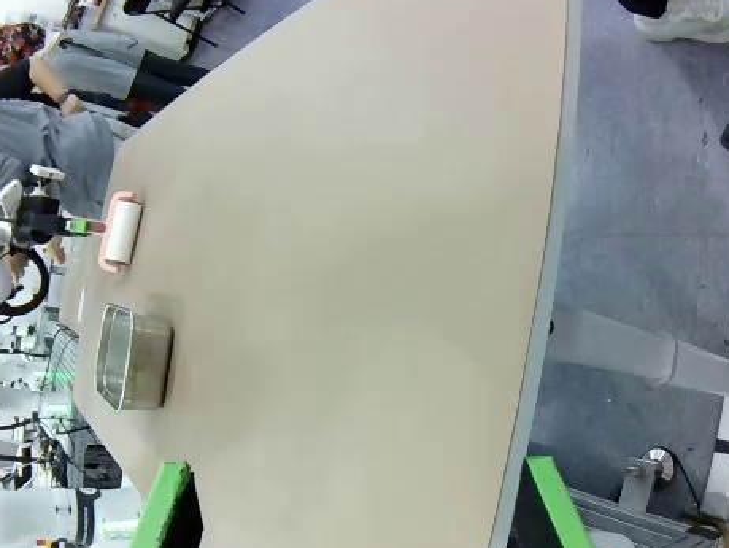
1. What's the spatial distance between the table at (x=383, y=219) and the pan at (x=132, y=353)? Roughly is fine. Reply in plain English.
The segment joining the table at (x=383, y=219) and the pan at (x=132, y=353) has a length of 39cm.
2. Camera distance of the pan at (x=132, y=353)? Roughly is fine. Reply in plain English.
As far as I can tell, the pan at (x=132, y=353) is 63cm from the camera.
3. With the table at (x=383, y=219) as zero, what's the depth of the spot at pixel (x=202, y=464)? Roughly is fine. Reply in plain English.
How much farther the spot at pixel (x=202, y=464) is than the table at (x=383, y=219) from the camera: 16cm.
4. Would the spot at pixel (x=224, y=420) be farther from the viewpoint than the spot at pixel (x=620, y=145)?
No
5. Of the spot at pixel (x=529, y=416) and the spot at pixel (x=302, y=475), which one is farther from the camera? Reply in plain English.
Of the two, the spot at pixel (x=302, y=475) and the spot at pixel (x=529, y=416), the farther is the spot at pixel (x=302, y=475).
6. how far away is the spot at pixel (x=302, y=475) from the spot at pixel (x=224, y=420)
Roughly is fine. Reply in plain English.
The distance from the spot at pixel (x=224, y=420) to the spot at pixel (x=302, y=475) is 15cm.
7. Find the depth of the spot at pixel (x=637, y=92). Roughly is fine. Reply in plain English.
The z-distance from the camera to the spot at pixel (x=637, y=92) is 119cm.
